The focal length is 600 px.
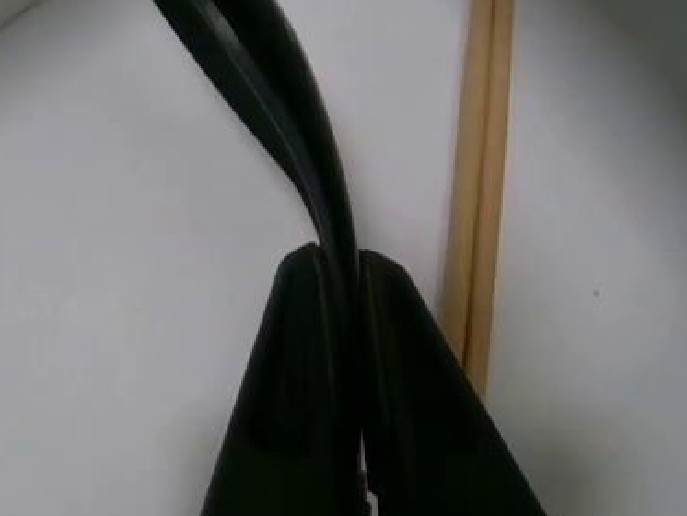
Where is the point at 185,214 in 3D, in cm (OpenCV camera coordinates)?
(-5.0, -1.4, 18.6)

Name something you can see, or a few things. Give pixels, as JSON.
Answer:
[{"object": "black spoon", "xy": [255, 89]}]

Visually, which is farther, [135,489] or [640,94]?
[640,94]

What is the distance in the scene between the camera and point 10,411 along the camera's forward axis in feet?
0.562

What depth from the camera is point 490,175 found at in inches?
7.92

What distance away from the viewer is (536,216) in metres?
0.202

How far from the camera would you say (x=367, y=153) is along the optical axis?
0.202 metres

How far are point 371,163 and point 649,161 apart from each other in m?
0.092

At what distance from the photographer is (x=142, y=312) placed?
7.12 inches

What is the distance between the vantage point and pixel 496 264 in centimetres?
19.9

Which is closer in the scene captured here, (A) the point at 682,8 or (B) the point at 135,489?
(B) the point at 135,489

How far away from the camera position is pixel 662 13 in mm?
218

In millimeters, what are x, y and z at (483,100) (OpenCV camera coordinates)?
(46, -52, 207)

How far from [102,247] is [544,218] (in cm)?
14.2

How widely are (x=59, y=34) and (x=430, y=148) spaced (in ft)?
0.409

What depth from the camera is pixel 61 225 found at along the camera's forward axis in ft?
0.594

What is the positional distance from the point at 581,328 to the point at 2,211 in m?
0.188
